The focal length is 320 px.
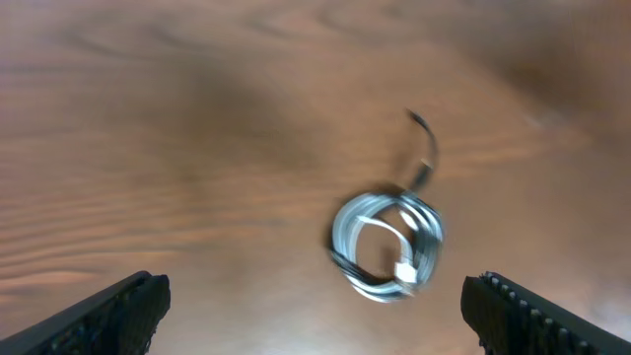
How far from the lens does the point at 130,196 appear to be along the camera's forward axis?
0.310 m

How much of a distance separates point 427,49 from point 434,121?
110 mm

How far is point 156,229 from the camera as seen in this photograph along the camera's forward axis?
1.007 ft

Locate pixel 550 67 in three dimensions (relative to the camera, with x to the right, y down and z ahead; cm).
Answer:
(36.3, -17.2, 49.4)

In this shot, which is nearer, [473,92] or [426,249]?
[426,249]

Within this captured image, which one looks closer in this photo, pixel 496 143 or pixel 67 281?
pixel 67 281

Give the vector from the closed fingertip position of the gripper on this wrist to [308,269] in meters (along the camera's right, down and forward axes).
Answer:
(-0.009, 0.061, 0.235)

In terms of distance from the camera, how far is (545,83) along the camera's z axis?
482mm

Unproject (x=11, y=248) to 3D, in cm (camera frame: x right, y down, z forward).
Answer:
(-26.7, 6.2, 27.7)

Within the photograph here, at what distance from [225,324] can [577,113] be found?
56.4 centimetres

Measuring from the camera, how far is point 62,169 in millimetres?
302

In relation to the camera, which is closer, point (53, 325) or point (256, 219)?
point (53, 325)

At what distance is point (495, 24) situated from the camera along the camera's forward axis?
19.33 inches

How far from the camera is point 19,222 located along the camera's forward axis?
0.928 feet

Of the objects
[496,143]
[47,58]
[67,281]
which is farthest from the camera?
[496,143]

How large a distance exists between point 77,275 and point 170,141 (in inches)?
5.81

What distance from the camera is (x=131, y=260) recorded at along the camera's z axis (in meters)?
0.295

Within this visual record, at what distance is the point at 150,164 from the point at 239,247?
123 millimetres

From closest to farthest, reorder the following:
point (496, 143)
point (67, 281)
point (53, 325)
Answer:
point (53, 325), point (67, 281), point (496, 143)

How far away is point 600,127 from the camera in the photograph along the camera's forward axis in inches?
19.07

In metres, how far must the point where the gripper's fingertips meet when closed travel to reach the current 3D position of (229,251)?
0.242

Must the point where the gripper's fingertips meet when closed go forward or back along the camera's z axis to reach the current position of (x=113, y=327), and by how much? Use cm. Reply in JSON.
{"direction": "back", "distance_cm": 2.2}

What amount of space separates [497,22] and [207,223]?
51.5cm

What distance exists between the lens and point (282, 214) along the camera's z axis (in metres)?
0.339

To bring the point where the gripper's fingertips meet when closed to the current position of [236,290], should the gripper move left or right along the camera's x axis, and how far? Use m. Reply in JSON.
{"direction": "left", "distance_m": 0.078}

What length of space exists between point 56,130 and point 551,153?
23.68 inches

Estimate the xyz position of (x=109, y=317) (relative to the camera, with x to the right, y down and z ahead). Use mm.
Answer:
(-47, 31, 71)
